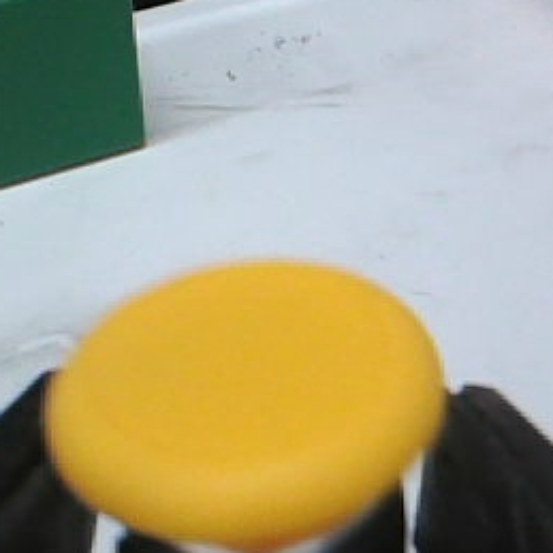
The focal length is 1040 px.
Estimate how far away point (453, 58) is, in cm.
30.1
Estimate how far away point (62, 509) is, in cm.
9.6
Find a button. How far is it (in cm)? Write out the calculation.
Pixel: (250, 402)
Endpoints: (61, 471), (432, 343)
Apparent size = sqrt((432 - 61)^2 + (471 - 343)^2) = 392 px
Physical size: about 3.6 cm
Depth = focal length * physical size / apparent size = 1040 * 3.6 / 392 = 9.6 cm
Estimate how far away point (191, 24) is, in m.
0.316
